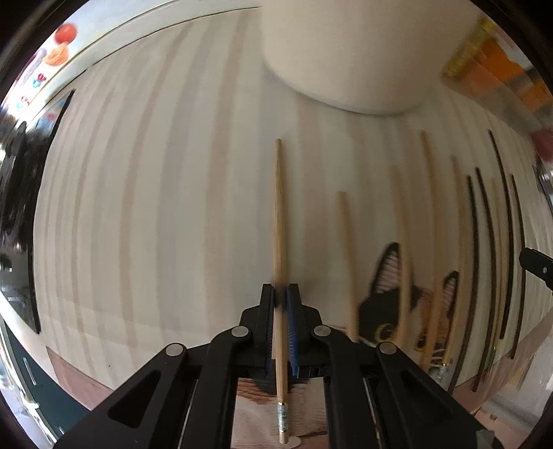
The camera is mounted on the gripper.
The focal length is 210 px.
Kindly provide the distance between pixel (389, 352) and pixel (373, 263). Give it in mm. 77mm.
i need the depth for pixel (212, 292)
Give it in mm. 122mm.
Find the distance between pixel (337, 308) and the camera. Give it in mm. 130mm.
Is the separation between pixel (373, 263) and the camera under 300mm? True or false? True.
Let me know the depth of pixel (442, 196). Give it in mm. 143mm.
